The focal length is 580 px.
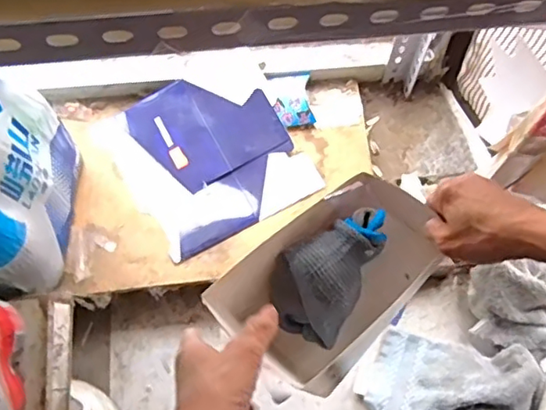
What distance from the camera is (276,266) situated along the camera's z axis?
485 mm

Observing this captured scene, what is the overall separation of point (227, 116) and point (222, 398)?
20.00 inches

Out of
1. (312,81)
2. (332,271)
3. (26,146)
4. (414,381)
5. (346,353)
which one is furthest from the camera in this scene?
(312,81)

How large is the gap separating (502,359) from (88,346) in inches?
20.24

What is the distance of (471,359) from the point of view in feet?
2.385

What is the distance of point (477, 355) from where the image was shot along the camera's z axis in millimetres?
733

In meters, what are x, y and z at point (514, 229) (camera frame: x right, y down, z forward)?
(0.166, 0.016, 0.392)

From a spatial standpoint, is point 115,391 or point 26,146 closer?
point 26,146

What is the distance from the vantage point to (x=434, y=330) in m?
0.779

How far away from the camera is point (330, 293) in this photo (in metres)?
0.451

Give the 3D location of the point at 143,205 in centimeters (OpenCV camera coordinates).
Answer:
(-16.7, -0.3, 77.5)

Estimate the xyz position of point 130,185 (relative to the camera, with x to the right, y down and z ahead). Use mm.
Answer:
(-187, -29, 786)

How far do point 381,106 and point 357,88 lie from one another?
0.150 ft

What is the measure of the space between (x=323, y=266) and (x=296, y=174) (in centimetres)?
34.0

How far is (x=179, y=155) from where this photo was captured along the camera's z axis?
2.580 feet

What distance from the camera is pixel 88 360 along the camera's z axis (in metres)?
0.765

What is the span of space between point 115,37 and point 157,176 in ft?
1.731

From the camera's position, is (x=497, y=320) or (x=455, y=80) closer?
(x=497, y=320)

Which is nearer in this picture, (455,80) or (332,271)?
(332,271)

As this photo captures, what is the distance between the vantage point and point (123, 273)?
2.454 ft

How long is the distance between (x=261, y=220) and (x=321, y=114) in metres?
0.177

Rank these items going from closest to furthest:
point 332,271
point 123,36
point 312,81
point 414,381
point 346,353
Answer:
point 123,36
point 332,271
point 346,353
point 414,381
point 312,81

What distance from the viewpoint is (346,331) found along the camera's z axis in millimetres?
506
